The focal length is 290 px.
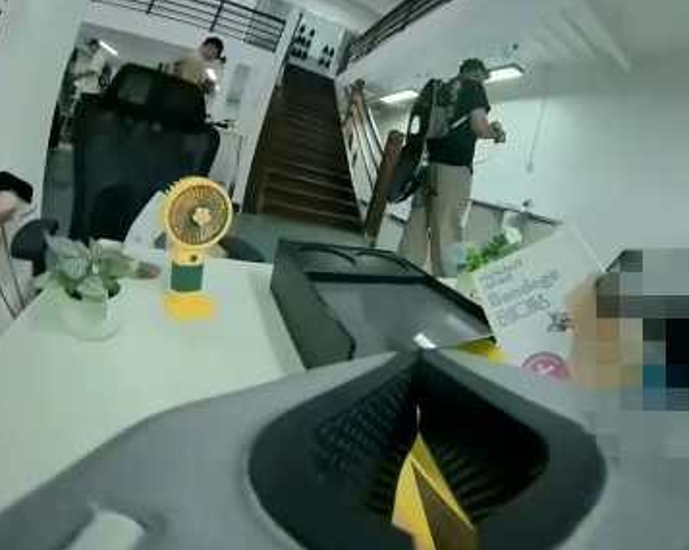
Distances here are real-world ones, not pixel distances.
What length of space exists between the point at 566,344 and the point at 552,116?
342.3 centimetres

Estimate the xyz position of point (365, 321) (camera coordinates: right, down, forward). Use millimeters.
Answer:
(20, 47, 299)

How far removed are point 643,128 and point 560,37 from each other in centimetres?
124.0

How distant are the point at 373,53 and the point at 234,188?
10.443 ft

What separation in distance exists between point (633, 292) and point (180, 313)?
40.7 centimetres

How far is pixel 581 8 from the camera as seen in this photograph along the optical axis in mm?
1062

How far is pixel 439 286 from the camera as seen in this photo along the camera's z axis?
40.5cm

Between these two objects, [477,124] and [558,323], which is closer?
[558,323]

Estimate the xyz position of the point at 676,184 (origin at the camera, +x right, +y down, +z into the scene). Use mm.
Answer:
(2520, -568, 1257)

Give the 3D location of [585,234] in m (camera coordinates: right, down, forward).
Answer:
(2.158, -0.279, 2.050)

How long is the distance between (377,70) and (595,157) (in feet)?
11.418

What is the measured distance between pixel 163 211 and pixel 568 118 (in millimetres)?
3393

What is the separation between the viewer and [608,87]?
1639 millimetres

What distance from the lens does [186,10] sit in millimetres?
4395

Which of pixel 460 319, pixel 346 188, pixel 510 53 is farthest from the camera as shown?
pixel 346 188

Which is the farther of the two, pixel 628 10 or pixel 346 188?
pixel 346 188

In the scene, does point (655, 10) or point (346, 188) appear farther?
point (346, 188)

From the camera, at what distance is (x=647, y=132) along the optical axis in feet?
4.595

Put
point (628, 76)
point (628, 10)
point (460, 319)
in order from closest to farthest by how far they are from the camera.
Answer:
point (460, 319) < point (628, 10) < point (628, 76)

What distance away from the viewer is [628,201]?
165.6cm

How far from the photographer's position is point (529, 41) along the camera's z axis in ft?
6.439

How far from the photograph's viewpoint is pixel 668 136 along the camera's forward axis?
1.238m

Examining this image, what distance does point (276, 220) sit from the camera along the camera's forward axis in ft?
9.584
